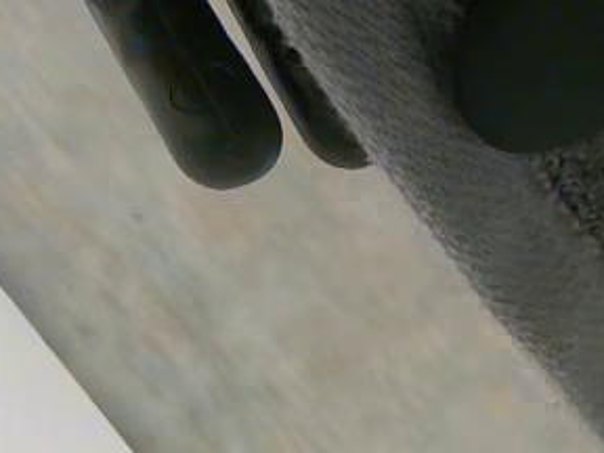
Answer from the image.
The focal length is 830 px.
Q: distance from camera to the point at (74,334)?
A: roughly 0.738 m
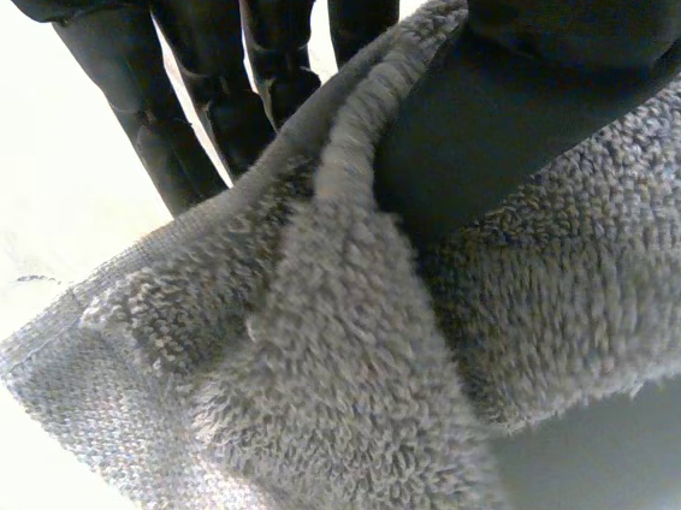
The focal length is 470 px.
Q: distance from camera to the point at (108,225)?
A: roughly 0.543 m
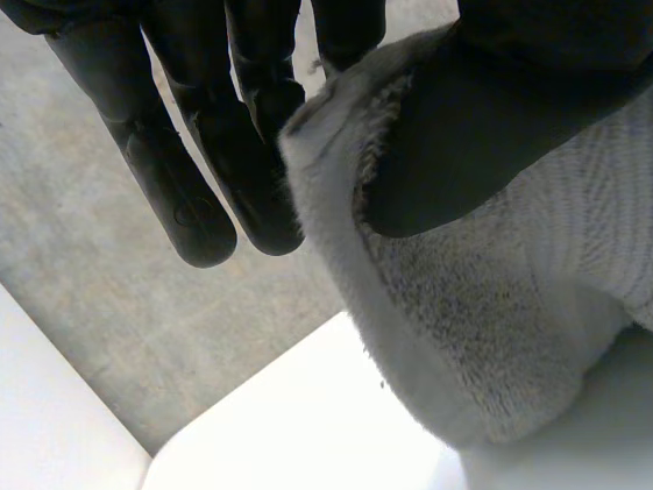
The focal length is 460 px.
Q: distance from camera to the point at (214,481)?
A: roughly 0.452 m
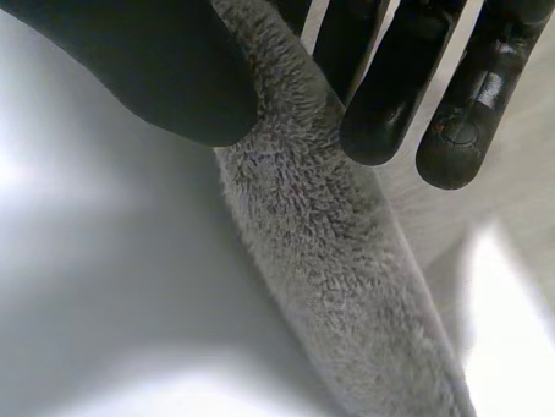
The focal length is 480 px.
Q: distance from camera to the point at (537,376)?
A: roughly 0.503 m
